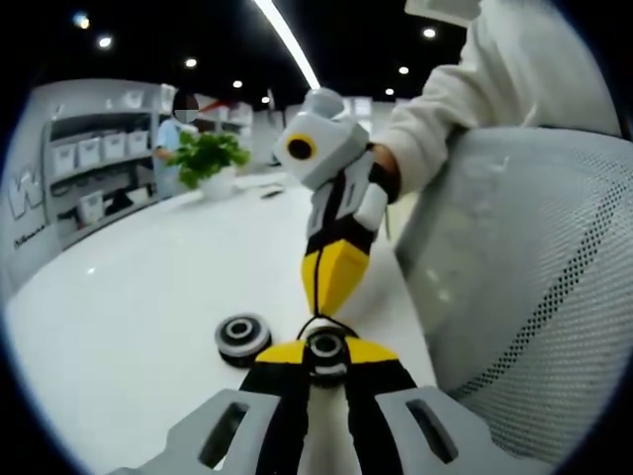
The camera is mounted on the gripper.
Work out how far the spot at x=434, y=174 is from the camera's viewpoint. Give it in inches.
9.1in.

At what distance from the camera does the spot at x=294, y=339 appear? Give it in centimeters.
About 14.9cm from the camera.

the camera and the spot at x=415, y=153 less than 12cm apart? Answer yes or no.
no

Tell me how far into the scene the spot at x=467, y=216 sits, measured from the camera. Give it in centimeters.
It's roughly 18.5cm from the lens.

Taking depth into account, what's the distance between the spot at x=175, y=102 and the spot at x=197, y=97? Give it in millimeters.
About 602mm apart.

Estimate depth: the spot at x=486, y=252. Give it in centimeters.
Roughly 14.7cm from the viewpoint.

